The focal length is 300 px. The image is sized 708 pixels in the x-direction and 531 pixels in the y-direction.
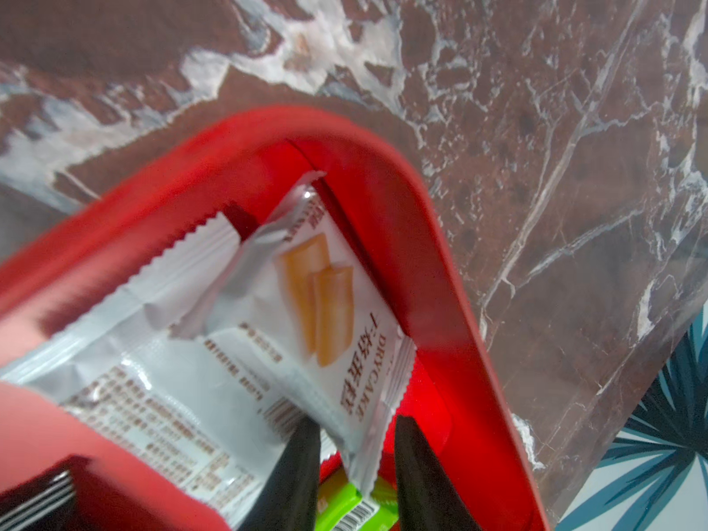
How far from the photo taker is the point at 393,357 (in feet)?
0.364

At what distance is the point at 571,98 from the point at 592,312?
0.146 meters

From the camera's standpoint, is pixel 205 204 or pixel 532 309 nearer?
pixel 205 204

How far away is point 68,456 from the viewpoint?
0.284 ft

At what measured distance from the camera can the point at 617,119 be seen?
15.7 cm

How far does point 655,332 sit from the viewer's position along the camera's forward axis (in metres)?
0.285

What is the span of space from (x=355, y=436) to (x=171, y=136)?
0.093m

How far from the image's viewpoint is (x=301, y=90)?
87 mm

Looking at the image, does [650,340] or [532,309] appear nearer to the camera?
[532,309]

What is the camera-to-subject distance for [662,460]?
0.339 meters

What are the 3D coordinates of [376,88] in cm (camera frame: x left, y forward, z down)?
(-0.7, 9.7, -5.4)

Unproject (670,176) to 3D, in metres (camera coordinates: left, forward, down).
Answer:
(-0.219, 0.204, -0.057)

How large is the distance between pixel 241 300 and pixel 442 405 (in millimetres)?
134

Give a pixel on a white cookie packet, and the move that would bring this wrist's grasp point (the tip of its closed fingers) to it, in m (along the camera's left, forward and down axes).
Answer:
[321, 321], offset (0.010, -0.018, -0.036)

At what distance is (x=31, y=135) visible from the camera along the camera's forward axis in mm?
66

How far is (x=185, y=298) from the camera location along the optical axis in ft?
0.241

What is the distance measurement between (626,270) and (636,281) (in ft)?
0.085

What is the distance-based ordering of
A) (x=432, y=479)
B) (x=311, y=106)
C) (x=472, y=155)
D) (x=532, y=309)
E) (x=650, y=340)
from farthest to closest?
1. (x=650, y=340)
2. (x=532, y=309)
3. (x=472, y=155)
4. (x=311, y=106)
5. (x=432, y=479)
